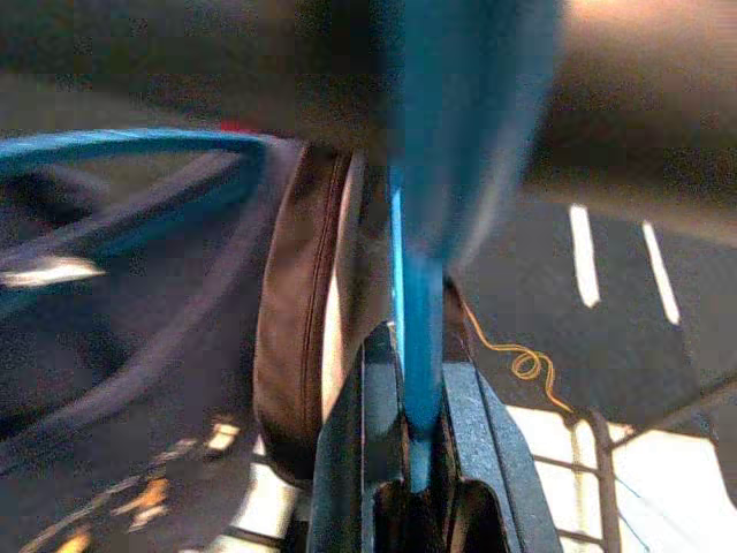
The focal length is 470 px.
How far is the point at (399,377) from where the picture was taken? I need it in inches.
Its depth is about 3 in.
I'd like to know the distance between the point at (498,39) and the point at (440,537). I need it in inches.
The distance is about 3 in.
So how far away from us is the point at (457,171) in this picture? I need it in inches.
Roughly 3 in.
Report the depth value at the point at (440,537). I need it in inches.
Somewhere near 3 in.
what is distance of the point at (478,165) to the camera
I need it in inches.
Somewhere near 3 in.
